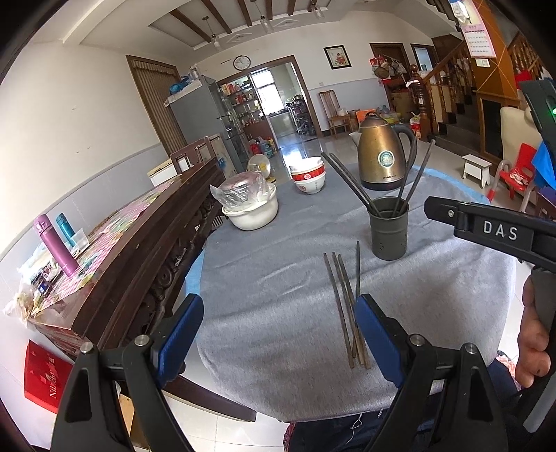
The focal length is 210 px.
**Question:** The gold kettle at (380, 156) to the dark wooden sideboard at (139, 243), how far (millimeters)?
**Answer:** About 674 millimeters.

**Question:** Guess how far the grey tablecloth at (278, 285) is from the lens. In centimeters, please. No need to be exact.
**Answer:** About 43 centimeters.

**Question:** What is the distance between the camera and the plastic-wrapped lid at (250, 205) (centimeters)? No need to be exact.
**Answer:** About 59 centimeters.

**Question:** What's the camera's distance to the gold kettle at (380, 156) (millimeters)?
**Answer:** About 526 millimeters.

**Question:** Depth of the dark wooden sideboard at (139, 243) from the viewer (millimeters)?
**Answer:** About 429 millimeters.

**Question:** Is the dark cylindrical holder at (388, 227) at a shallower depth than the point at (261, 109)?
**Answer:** Yes.

